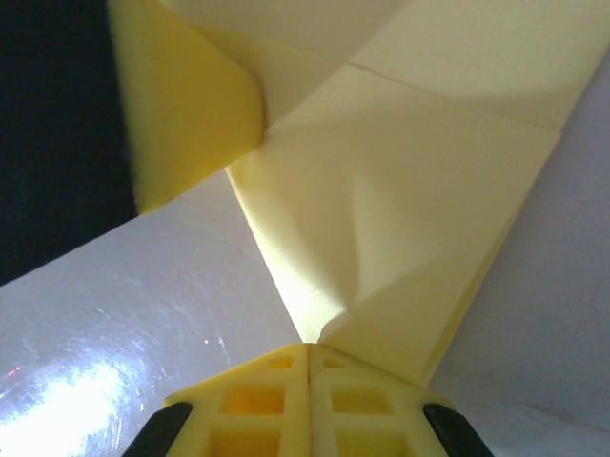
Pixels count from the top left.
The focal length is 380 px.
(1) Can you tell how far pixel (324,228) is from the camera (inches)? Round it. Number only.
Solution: 3
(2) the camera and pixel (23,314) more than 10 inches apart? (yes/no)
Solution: no
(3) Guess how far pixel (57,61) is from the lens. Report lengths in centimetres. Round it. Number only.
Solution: 5
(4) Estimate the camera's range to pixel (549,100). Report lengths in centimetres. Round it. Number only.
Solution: 6
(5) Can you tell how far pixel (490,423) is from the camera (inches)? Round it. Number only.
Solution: 3
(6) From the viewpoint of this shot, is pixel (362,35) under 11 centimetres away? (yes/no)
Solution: yes
